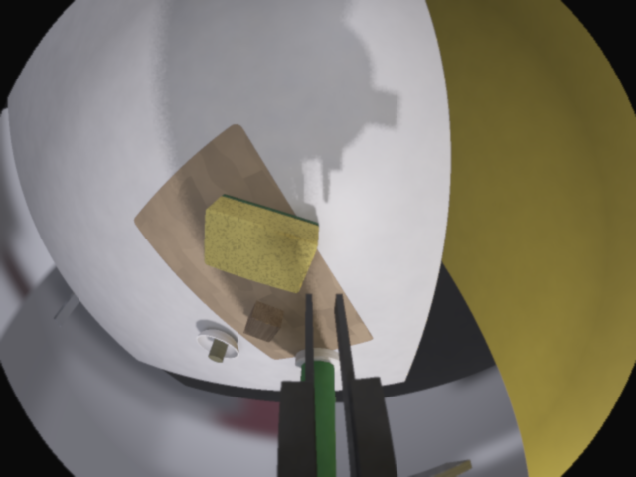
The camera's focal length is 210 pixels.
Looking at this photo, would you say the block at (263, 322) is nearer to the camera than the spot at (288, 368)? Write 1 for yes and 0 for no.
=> 1
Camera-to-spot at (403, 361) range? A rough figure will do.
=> 0.39 m
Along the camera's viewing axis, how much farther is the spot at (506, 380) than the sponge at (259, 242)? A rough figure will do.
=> 0.15 m
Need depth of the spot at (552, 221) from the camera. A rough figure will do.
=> 0.23 m
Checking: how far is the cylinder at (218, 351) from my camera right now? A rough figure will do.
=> 0.32 m
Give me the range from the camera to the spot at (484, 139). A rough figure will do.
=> 0.40 m
